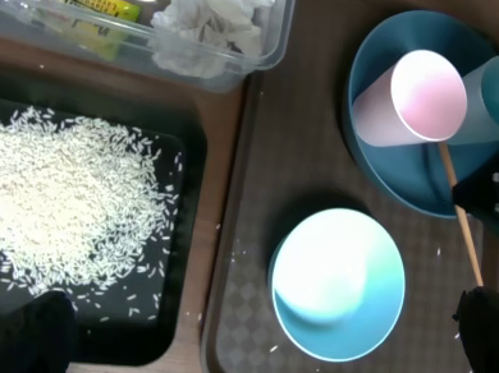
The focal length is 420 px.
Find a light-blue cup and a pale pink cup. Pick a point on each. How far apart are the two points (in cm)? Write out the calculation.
Light-blue cup: pixel (335, 268), depth ~ 37.4 cm
Pale pink cup: pixel (410, 106), depth ~ 34.9 cm
Offset across the image ~ 15.4 cm
Depth offset = 37.4 - 34.9 = 2.5 cm
Distance = sqrt(offset across the image**2 + depth offset**2) = sqrt(15.4**2 + 2.5**2) = 15.6 cm
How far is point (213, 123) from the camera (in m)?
0.369
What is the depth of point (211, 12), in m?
0.331
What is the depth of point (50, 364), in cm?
8.5
